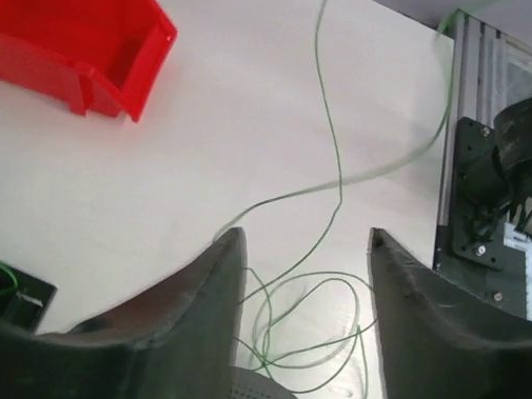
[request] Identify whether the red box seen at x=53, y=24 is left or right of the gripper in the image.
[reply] left
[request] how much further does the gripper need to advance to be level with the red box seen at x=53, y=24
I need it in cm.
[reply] 34.0
